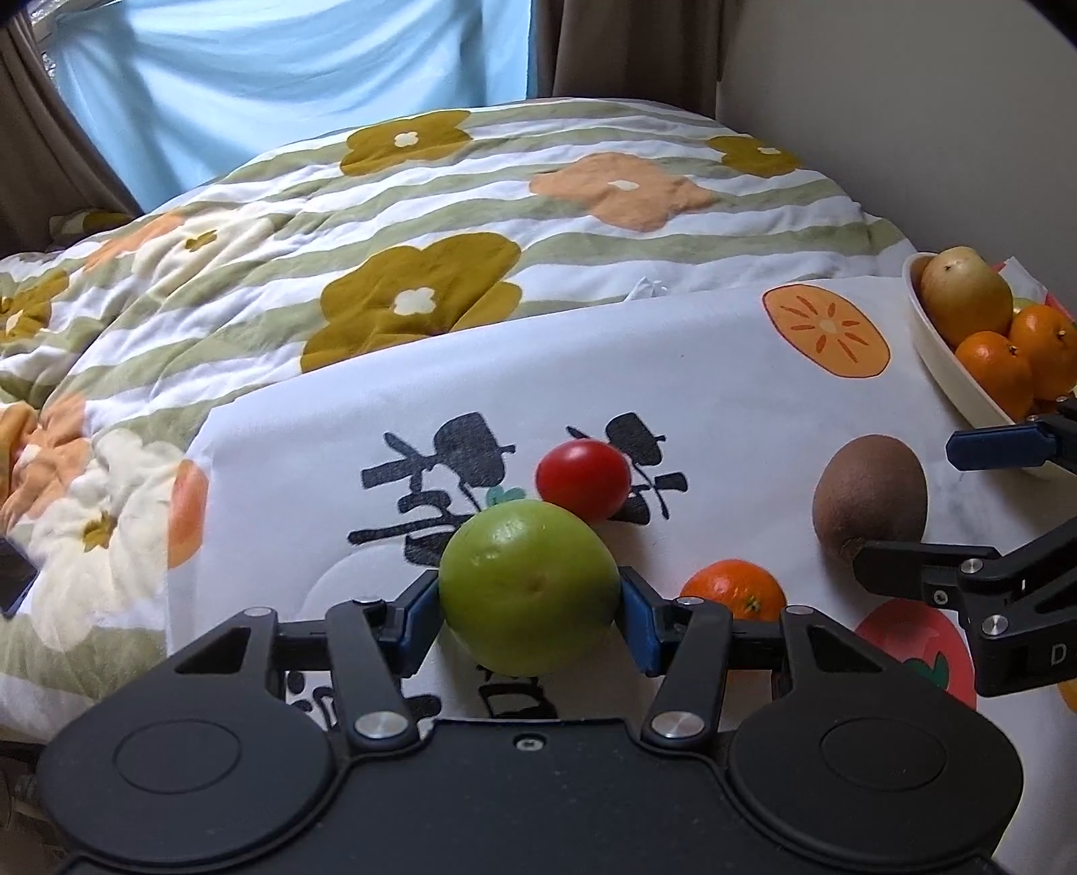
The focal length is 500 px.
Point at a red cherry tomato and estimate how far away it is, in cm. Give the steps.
Pixel: (585, 478)
Opposite edges: (544, 456), (626, 498)
Apparent span = √((626 - 544)² + (498 - 456)²) = 92 px
Physical span ≈ 3.3 cm
Depth = focal length · physical span / apparent span = 500 · 3.3 / 92 = 17.9 cm
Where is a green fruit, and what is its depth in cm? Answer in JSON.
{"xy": [529, 584], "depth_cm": 11.9}
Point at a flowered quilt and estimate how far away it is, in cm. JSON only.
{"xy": [345, 244], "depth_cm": 64.2}
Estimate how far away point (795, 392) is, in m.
0.222
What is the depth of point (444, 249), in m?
0.595
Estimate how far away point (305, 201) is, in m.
0.733
